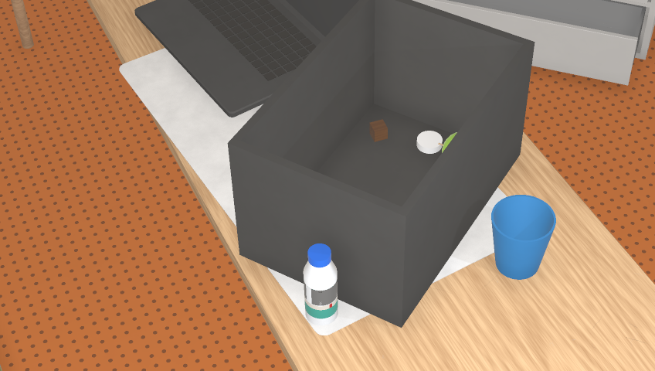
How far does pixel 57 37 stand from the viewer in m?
3.07

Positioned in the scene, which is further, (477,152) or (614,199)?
(614,199)

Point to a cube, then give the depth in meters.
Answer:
(378, 130), 1.881 meters

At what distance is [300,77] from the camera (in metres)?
1.68

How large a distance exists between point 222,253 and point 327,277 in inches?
39.25

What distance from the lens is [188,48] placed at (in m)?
2.05

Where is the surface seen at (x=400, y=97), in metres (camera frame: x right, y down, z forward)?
(0.113, -0.137, 1.913)

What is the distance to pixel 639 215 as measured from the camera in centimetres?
261.5

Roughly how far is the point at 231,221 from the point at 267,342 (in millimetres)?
662

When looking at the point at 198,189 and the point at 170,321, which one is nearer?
the point at 198,189

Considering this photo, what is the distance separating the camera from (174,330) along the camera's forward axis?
7.959ft

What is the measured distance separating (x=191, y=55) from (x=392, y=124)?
1.196 ft

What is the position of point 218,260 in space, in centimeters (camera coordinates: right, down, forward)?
(-22.4, 15.6, 254.9)

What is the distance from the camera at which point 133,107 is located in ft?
9.46

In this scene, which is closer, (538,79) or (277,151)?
(277,151)

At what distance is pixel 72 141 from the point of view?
280.5 centimetres

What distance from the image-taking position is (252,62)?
201.6cm

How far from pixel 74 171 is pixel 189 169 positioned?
940 mm

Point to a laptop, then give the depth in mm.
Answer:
[241,42], 2053 mm
